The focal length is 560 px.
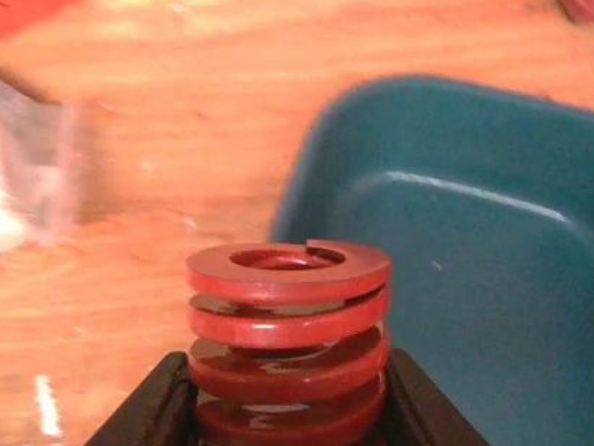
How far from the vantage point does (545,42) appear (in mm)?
339

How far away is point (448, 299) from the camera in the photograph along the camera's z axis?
264mm

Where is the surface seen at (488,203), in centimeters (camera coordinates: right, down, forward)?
(9.7, -1.0, 28.5)

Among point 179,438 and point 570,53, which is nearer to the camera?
point 179,438

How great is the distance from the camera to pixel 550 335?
25.7 centimetres

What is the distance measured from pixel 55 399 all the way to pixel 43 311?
4.1cm

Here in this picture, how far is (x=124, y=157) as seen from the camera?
0.988 feet

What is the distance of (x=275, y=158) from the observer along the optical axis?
302 mm

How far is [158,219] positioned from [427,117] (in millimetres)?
142

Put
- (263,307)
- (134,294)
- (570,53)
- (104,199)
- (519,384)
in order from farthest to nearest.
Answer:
(570,53), (104,199), (134,294), (519,384), (263,307)

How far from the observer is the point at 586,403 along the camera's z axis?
0.801 feet

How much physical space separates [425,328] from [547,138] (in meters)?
0.101

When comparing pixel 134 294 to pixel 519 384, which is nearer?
pixel 519 384

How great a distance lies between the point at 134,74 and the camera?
32.6cm

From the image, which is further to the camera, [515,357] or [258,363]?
[515,357]

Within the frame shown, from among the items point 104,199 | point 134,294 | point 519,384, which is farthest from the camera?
point 104,199

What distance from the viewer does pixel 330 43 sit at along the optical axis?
0.337m

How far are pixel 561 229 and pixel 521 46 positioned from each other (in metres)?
0.126

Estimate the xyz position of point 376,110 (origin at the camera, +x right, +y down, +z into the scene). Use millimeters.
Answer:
(35, -51, 248)

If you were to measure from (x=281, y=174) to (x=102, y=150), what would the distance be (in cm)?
10.0

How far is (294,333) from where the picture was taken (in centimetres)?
7.3

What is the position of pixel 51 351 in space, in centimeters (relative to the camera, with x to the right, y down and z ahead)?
(-11.2, 5.9, 25.6)

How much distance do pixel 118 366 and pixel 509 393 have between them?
17.2cm
